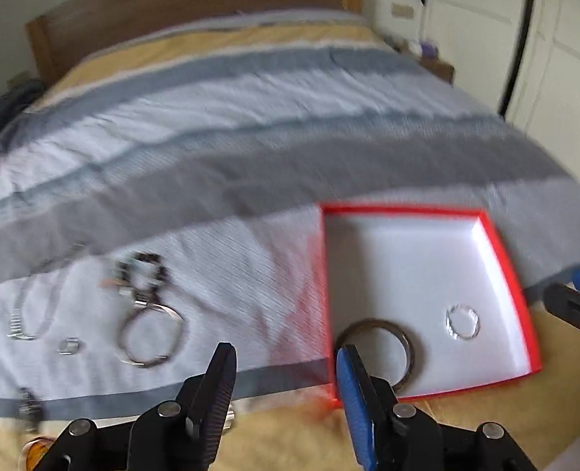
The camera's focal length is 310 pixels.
[request] From this vantage point, how far off is pixel (x=518, y=336)?
[reply] Around 23.5 cm.
[request] I want to know how far pixel (x=414, y=193) is from the camera.
[reply] I'd say 39.5 cm.
[request] what is distance of pixel (x=153, y=236) to the camera
[reply] Approximately 34.5 cm.
[request] In this image, is pixel (x=295, y=174) over 22 cm away from the camera? Reply YES or NO.
[reply] YES
[request] Depth comparison between pixel (x=391, y=419) and pixel (x=108, y=89): which is farther?
[reply] Pixel (x=108, y=89), by depth.
[request] I want to know how far pixel (x=323, y=69) is from the camera.
[reply] Around 80.7 cm.
[request] What is the true 3D distance from pixel (x=295, y=174) to pixel (x=414, y=193)?
[reply] Approximately 16.5 cm.
